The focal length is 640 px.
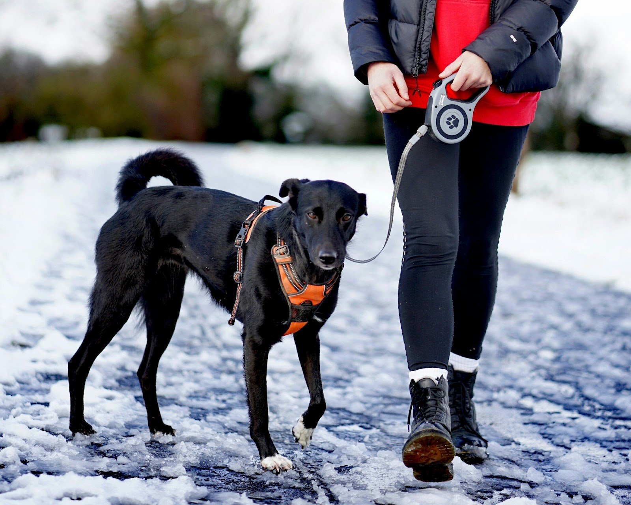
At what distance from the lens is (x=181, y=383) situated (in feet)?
11.2

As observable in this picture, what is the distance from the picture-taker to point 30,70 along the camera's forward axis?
108 ft

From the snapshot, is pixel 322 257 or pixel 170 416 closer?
pixel 322 257

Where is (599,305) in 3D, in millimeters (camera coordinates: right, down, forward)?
(2406, 453, 5461)

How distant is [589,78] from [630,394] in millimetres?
27692

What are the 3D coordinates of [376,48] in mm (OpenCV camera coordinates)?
(223, -742, 2346)

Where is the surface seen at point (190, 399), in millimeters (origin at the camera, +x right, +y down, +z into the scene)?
(-618, 725, 3188)

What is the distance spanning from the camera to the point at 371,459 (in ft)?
8.34

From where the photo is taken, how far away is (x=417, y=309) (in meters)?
2.33

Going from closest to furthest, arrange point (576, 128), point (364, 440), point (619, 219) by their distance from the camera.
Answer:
point (364, 440) → point (619, 219) → point (576, 128)

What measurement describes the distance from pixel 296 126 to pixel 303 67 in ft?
13.6

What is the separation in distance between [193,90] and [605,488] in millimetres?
42944

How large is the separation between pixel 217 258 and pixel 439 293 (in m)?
1.01

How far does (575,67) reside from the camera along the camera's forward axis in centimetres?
2814

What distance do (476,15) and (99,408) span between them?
2.30 meters

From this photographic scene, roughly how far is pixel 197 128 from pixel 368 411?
42460 millimetres

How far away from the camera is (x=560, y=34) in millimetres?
2518

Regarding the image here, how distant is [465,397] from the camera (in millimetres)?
2684

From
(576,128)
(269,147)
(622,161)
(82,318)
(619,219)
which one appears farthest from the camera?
(269,147)

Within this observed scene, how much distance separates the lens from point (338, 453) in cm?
262

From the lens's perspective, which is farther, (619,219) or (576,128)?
(576,128)

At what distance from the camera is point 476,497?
7.23 ft
